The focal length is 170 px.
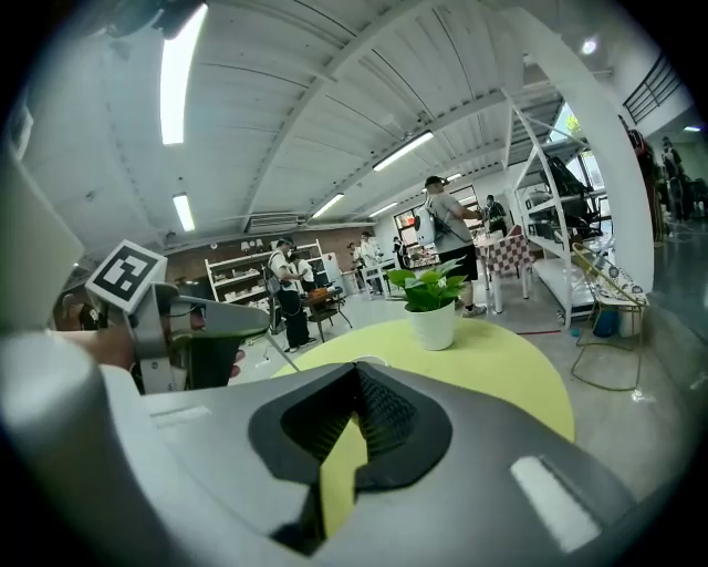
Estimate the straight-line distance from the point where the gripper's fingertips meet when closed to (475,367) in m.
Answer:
0.242

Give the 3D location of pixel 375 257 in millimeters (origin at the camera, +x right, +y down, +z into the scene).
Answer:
(460, -570, 4027)

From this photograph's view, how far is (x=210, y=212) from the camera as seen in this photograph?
248.1cm

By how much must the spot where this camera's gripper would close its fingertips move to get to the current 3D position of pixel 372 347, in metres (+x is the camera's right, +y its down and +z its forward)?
(0.048, 0.122, 0.316)

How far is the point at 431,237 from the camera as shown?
1.553 meters

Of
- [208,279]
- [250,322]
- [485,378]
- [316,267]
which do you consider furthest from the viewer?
[316,267]

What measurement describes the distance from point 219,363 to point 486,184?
17.358ft

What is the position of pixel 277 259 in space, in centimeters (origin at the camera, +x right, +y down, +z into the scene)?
(-97.4, -25.9, 192.3)

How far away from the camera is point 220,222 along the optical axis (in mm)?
2925

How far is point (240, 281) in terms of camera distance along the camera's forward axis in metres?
3.254

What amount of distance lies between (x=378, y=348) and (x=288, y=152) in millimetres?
2703

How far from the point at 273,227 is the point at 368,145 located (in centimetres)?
291.9

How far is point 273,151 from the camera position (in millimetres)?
1671

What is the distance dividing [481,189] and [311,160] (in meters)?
4.149

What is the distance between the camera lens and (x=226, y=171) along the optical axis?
174.3cm

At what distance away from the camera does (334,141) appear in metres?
1.996

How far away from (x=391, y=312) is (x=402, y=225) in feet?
9.520

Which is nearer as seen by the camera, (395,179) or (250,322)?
(250,322)

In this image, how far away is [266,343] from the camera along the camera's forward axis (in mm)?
2619

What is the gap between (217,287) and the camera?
116.24 inches

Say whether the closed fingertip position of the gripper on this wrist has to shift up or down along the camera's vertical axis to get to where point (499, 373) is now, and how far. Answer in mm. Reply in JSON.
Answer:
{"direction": "down", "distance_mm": 83}

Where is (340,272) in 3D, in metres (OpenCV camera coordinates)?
(-0.490, -0.232, 4.914)

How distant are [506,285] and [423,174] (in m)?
3.098

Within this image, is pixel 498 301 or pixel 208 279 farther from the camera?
pixel 208 279

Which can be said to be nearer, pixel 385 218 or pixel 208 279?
pixel 208 279

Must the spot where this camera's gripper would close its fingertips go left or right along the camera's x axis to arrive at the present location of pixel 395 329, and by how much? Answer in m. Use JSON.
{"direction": "right", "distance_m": 0.121}

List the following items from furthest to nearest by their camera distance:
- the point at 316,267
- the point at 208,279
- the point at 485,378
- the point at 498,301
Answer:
the point at 316,267
the point at 208,279
the point at 498,301
the point at 485,378
